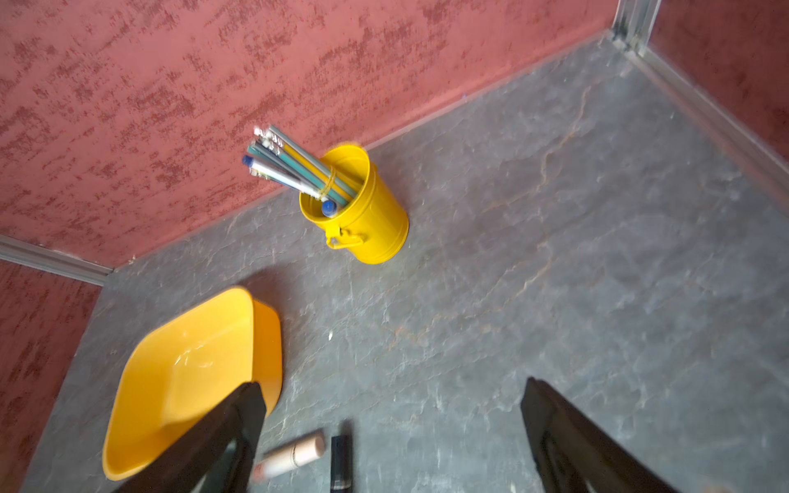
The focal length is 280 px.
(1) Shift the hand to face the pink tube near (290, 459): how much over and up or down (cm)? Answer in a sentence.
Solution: It needs 10.7 centimetres left and 24.1 centimetres down.
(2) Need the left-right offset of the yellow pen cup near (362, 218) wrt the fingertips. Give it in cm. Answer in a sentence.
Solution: It's 3.1 centimetres left.
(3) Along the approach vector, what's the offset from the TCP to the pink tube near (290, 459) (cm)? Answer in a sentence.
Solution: That'd be 10.5 centimetres.
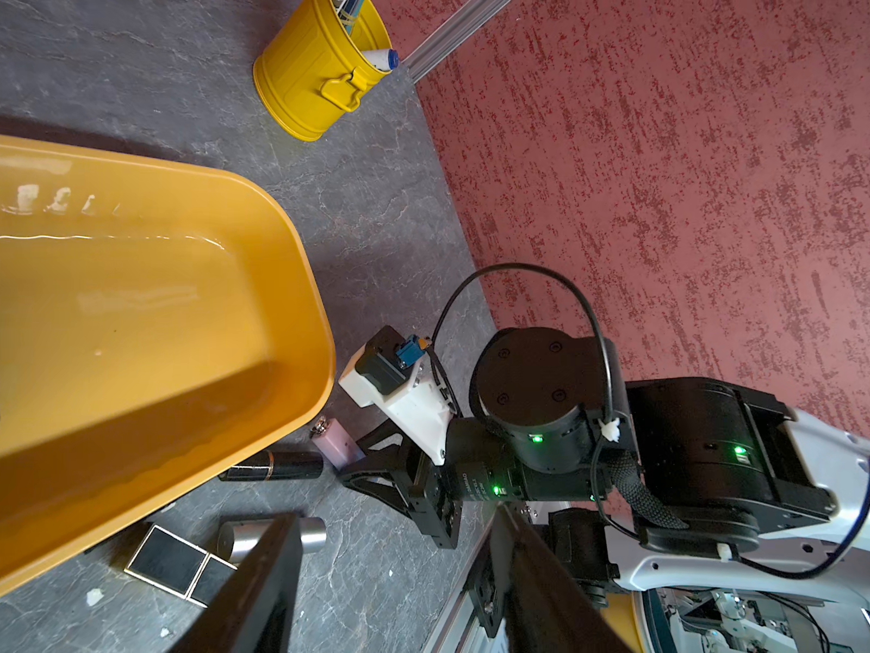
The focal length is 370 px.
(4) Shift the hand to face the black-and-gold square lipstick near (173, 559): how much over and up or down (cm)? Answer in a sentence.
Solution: It needs 12.3 centimetres left and 11.1 centimetres down.
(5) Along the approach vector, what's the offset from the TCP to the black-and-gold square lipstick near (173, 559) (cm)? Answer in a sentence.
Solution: That'd be 6.2 centimetres.
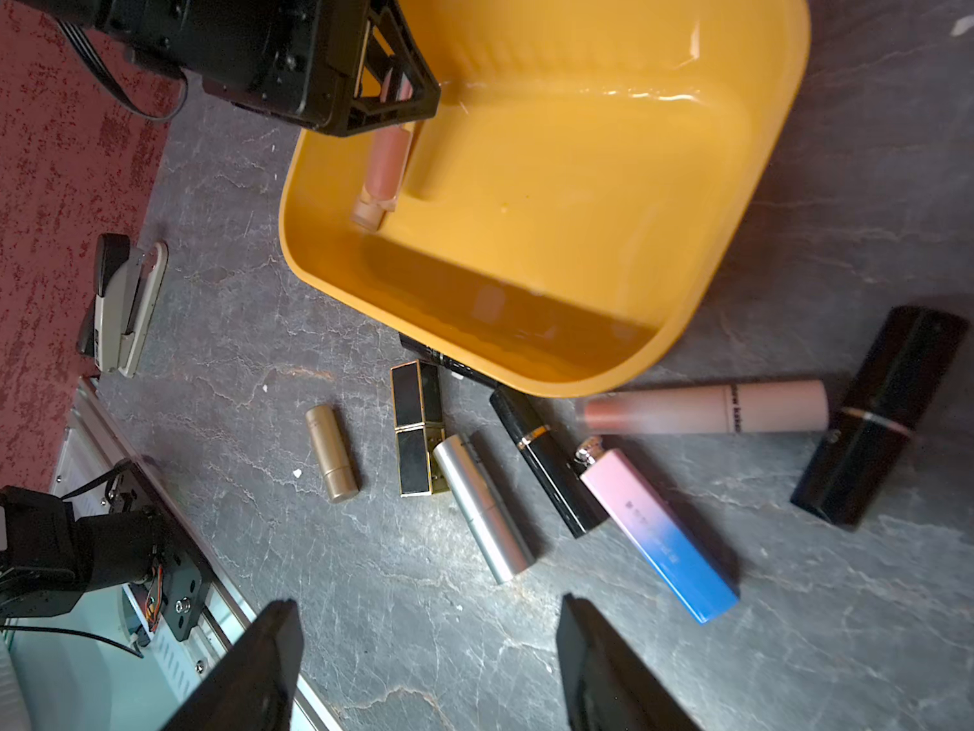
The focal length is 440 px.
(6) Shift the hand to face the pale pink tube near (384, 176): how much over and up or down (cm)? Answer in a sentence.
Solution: It needs 2.7 centimetres left and 7.2 centimetres up.
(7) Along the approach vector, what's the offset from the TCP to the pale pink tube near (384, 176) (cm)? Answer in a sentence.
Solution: That'd be 23.5 centimetres.
